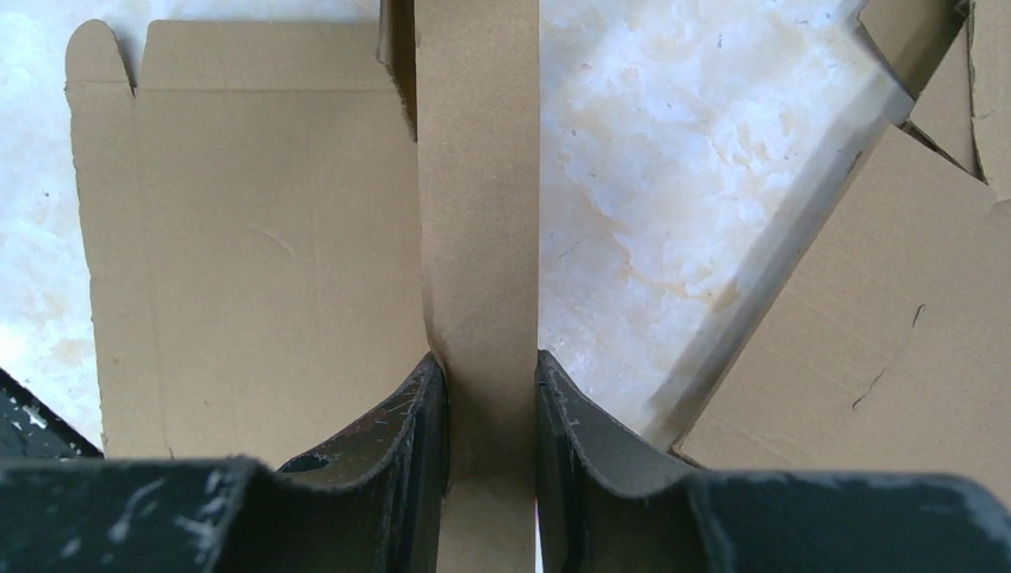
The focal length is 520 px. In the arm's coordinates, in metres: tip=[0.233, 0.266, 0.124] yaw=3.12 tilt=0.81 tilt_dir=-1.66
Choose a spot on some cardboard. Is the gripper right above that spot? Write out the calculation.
Cardboard: pixel (247, 155)
Going straight down, the gripper lands at: (492, 361)
Error right in the picture: about -0.110 m
Error up in the picture: about 0.077 m
Picture right, in the arm's axes = (cos(yaw), sin(yaw)) = (cos(3.12), sin(3.12)) = (-1.000, 0.022)
Picture up, in the arm's axes = (-sin(yaw), cos(yaw)) = (-0.022, -1.000)
Move = error right * picture right + error up * picture up = -0.110 * (-1.000, 0.022) + 0.077 * (-0.022, -1.000) = (0.108, -0.079) m
Goal = tip + move = (0.233, 0.266) + (0.108, -0.079) = (0.341, 0.187) m
Length of the move = sqrt(0.108^2 + (-0.079)^2) = 0.134 m
Lined up (within 0.02 m)? 0.134 >= 0.02, so no
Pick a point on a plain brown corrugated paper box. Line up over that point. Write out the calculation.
Plain brown corrugated paper box: pixel (258, 203)
Going straight down, the gripper lands at: (492, 361)
Error right in the picture: about -0.106 m
Error up in the picture: about 0.055 m
Picture right, in the arm's axes = (cos(yaw), sin(yaw)) = (cos(3.12), sin(3.12)) = (-1.000, 0.022)
Picture up, in the arm's axes = (-sin(yaw), cos(yaw)) = (-0.022, -1.000)
Move = error right * picture right + error up * picture up = -0.106 * (-1.000, 0.022) + 0.055 * (-0.022, -1.000) = (0.105, -0.057) m
Goal = tip + move = (0.233, 0.266) + (0.105, -0.057) = (0.338, 0.209) m
Length of the move = sqrt(0.105^2 + (-0.057)^2) = 0.119 m
Lined up before moving (within 0.02 m)? 0.119 >= 0.02, so no
